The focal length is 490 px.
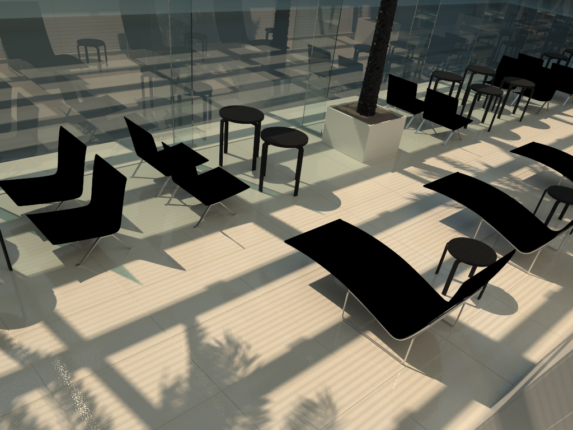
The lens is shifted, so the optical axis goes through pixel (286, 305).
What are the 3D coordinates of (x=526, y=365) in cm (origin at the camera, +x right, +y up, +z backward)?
(243, -60, -494)

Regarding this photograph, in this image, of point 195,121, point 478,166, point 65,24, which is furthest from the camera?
point 478,166

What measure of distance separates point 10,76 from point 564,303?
7045mm

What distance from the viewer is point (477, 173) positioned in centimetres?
860

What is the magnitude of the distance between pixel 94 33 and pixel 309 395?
5171 mm

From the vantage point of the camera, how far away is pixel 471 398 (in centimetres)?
451

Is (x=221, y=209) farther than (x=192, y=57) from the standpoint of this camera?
No

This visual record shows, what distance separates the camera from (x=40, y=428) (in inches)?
148

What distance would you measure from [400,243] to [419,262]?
1.47ft

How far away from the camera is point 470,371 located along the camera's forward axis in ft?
15.7

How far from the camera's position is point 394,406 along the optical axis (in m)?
4.33

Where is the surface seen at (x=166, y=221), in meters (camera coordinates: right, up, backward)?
(-1.53, 1.07, -6.24)

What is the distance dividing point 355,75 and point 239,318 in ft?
22.5

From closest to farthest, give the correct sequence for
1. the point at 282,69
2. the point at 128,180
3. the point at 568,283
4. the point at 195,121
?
the point at 568,283, the point at 128,180, the point at 195,121, the point at 282,69

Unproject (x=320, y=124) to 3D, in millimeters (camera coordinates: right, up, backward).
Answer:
(636, 3358, -9015)

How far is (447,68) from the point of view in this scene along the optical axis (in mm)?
11681

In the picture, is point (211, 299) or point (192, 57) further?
point (192, 57)

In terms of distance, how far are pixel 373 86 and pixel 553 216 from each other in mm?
3580

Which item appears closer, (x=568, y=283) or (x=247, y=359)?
(x=247, y=359)

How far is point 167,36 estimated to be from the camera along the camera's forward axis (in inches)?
262

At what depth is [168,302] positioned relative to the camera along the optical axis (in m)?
5.06

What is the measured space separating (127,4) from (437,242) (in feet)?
16.4

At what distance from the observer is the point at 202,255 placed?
5771 mm
